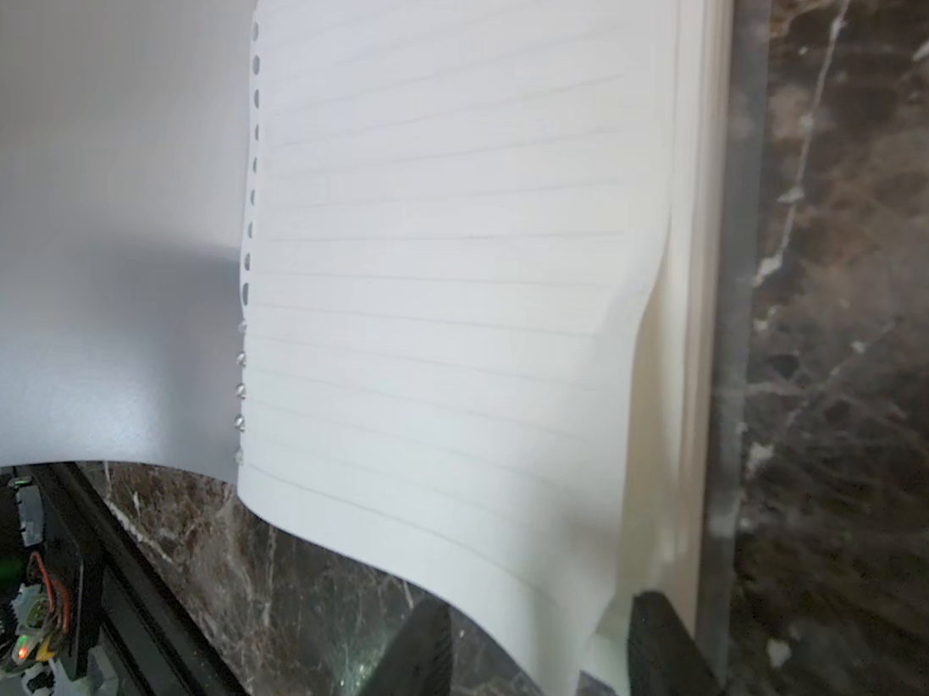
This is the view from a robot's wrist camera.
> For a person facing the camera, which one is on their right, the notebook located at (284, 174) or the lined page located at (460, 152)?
The notebook
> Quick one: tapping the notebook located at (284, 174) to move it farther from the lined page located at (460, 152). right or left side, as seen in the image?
Right
